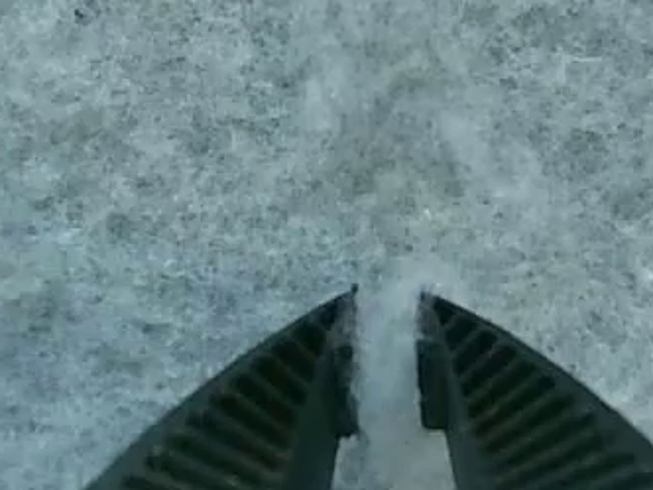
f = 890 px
From the viewpoint of this photo, point x=24, y=195 is 5.8 inches away.
The actual distance between point x=362, y=187 and point x=636, y=183 is close to 1.6 inches.
Going straight from point x=400, y=109 to point x=252, y=182 covers 1.0 inches.
Measured from the camera, point x=18, y=280 is 5.8 inches away.
The direct distance between point x=18, y=280 and point x=24, y=195 works out to 0.5 inches.
